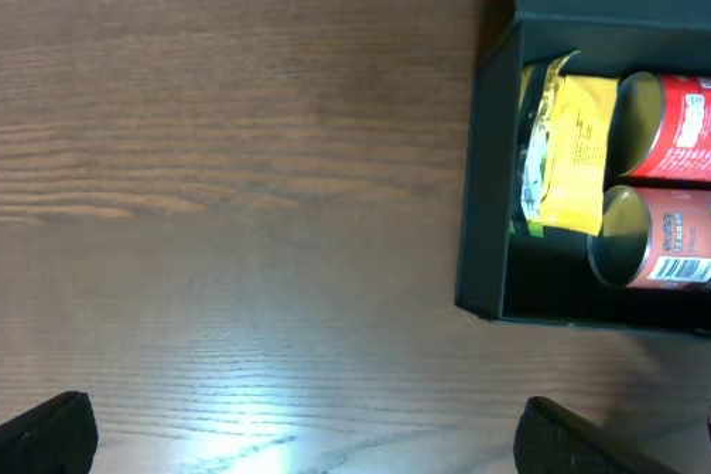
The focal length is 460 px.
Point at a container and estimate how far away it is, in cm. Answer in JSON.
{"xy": [670, 245], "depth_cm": 27.4}
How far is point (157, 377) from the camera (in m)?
0.37
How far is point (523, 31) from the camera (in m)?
0.27
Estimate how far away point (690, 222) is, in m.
0.28
